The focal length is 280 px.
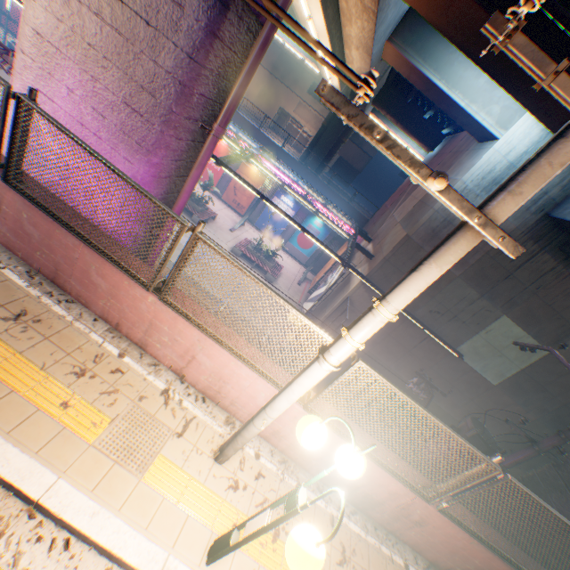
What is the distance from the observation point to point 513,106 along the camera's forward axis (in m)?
10.9

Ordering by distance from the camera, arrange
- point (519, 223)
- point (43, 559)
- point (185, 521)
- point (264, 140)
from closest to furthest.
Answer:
point (43, 559) → point (185, 521) → point (519, 223) → point (264, 140)

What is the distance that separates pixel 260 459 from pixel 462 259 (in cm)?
1303

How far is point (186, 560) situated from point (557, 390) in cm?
1912

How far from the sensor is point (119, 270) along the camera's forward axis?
3.95 m

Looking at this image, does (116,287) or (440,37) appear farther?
(440,37)

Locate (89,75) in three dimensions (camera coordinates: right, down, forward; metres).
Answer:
(-3.18, -3.42, 4.64)

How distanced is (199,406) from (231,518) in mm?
1455

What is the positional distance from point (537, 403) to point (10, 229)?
21.7 metres

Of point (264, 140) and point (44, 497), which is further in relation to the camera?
point (264, 140)

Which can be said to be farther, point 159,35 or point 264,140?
point 264,140

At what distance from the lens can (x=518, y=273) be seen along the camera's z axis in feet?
42.5

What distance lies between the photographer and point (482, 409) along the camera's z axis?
52.4ft

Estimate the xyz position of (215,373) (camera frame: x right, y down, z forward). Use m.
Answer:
(-1.03, 1.32, 4.24)

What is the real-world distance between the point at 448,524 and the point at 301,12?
548 inches

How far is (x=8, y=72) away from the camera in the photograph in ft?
29.3

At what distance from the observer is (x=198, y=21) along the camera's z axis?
159 inches

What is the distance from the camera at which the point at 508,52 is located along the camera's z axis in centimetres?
191

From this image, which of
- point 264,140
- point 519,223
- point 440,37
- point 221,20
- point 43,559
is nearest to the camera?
point 43,559

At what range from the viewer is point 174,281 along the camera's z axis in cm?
376

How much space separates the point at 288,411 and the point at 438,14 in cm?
1026

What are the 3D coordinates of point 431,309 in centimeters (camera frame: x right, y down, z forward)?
(745, 125, 1450)

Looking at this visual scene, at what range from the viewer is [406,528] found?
4.57 metres
